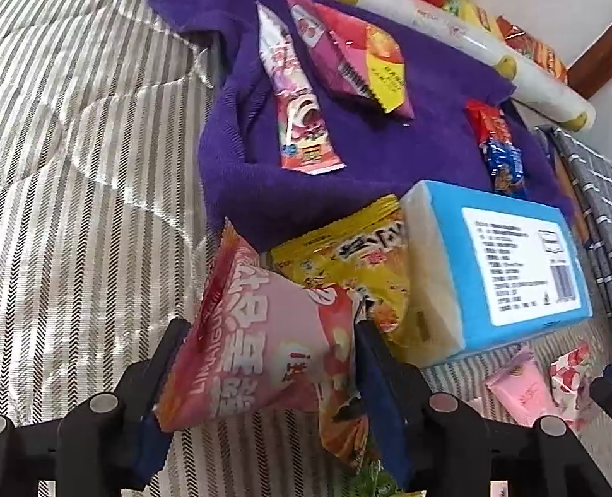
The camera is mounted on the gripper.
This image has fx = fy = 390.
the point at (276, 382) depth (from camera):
9.7 centimeters
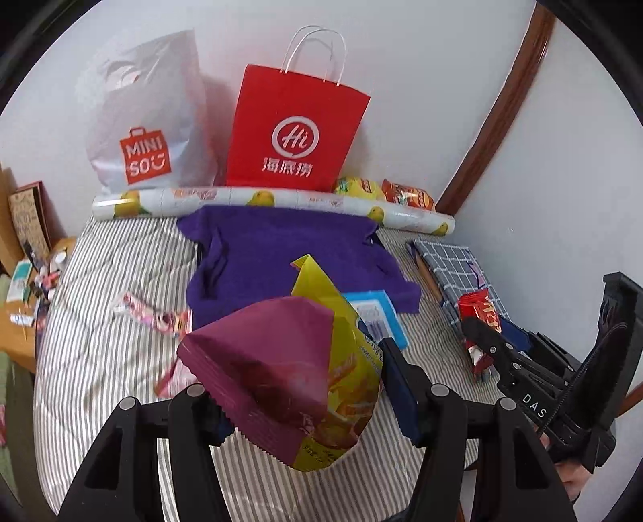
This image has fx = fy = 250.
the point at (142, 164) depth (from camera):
30.9 centimeters
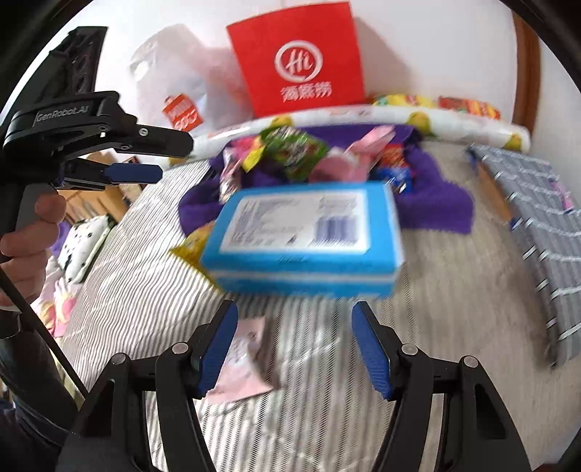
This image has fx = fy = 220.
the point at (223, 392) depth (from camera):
13.8 centimeters
